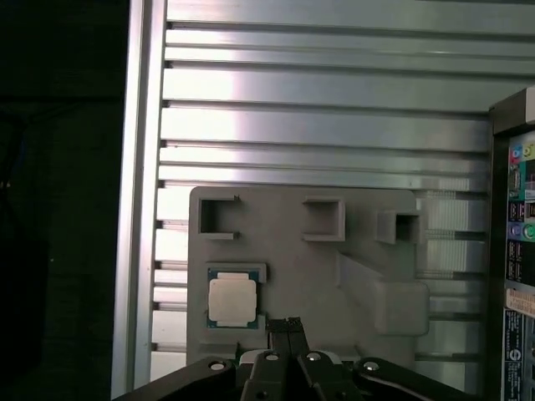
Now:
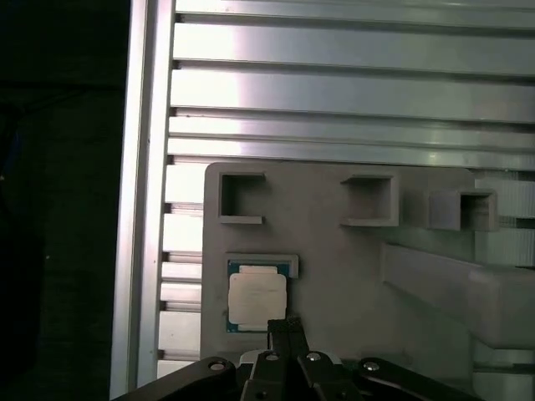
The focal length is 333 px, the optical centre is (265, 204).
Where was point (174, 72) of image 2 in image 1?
[164, 110]
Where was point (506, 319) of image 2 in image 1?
[391, 315]
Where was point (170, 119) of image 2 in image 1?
[161, 149]
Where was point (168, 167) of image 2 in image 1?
[159, 190]
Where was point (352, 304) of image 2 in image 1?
[313, 304]
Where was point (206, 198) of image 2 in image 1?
[190, 217]
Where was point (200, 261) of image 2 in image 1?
[186, 269]
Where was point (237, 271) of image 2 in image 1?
[216, 277]
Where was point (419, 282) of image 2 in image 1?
[356, 287]
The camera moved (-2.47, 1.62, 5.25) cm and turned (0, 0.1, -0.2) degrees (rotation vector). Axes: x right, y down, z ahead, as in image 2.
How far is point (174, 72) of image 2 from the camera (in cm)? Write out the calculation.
Same point in image 1: (164, 110)
Lens distortion: small
With the camera's turn undone = (164, 110) rotated by (0, -0.1, 0.2) degrees = (164, 110)
Shift in y = 110 - 72 = 38 px
Pixels from centre = 110 - 204 = -94 px
Depth = (focal length * move down - pixels from centre * move ahead) / shift = (333 * 1.62 - (-94) * 5.25) / 38 = (539.46 - (-493.5)) / 38 = 1032.96 / 38 = 27.2 cm
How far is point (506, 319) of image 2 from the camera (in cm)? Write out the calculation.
Same point in image 1: (391, 315)
Lens distortion: small
With the camera's turn undone = (391, 315) rotated by (0, -0.1, 0.2) degrees = (390, 315)
Shift in x = 390 - 506 = -116 px
Pixels from centre = 390 - 265 = 125 px
Depth = (focal length * move right - pixels from centre * move ahead) / shift = (333 * (-2.47) - 125 * 5.25) / (-116) = (-822.51 - 656.25) / (-116) = -1478.76 / (-116) = 12.7 cm
